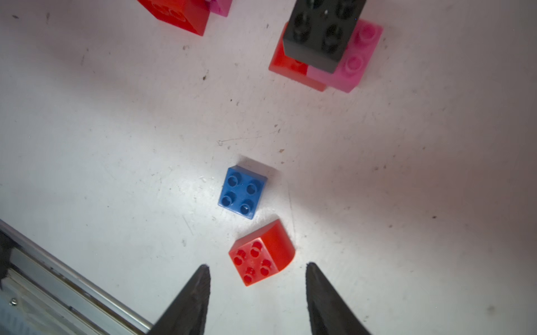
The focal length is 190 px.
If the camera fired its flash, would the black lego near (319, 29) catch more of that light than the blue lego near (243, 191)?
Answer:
yes
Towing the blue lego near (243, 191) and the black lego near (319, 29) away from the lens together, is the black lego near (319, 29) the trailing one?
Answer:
yes
